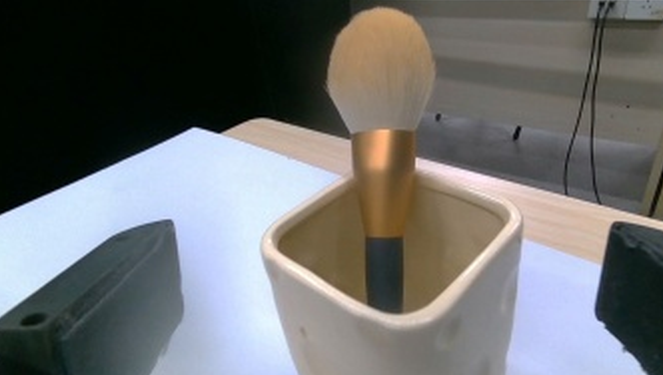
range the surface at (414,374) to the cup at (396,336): 19 mm.
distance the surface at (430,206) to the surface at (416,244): 24 mm.
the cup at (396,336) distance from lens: 124 mm.
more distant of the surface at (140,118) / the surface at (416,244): The surface at (140,118).
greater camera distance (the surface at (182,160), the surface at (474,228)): The surface at (182,160).
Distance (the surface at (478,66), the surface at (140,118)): 1046 mm.
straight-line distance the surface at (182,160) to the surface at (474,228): 404 mm.
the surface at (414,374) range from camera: 133 mm.
